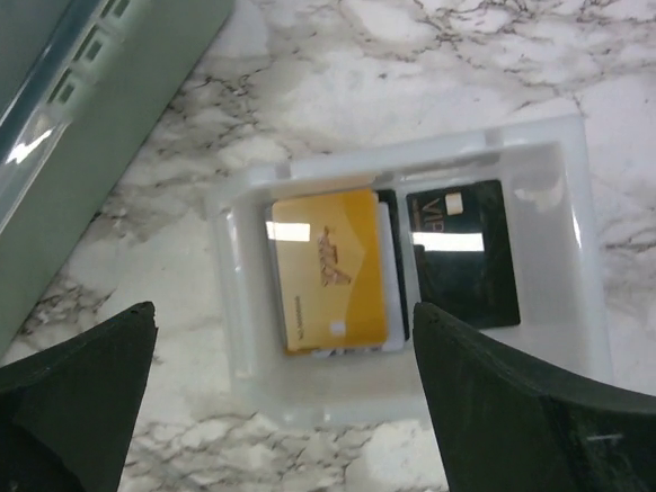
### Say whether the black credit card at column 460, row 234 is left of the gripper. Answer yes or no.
No.

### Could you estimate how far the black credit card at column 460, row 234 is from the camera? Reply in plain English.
The image puts the black credit card at column 460, row 234 at a depth of 255mm.

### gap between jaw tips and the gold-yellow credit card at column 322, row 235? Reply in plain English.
Measured from the fingertips, the gold-yellow credit card at column 322, row 235 is 105mm away.

